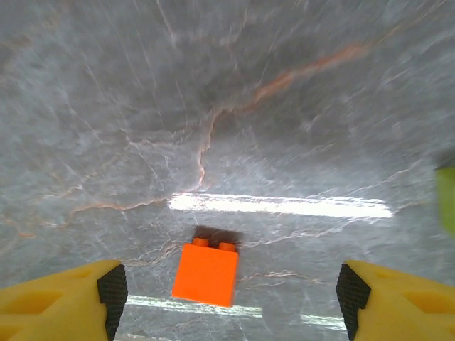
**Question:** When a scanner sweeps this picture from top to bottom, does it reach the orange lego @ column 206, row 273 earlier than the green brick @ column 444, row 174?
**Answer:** no

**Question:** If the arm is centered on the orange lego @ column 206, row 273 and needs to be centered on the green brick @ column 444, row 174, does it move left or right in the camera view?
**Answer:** right

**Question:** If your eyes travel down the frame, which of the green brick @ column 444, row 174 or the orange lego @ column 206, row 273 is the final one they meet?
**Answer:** the orange lego

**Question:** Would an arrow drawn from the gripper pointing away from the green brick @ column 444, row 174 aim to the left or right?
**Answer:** left

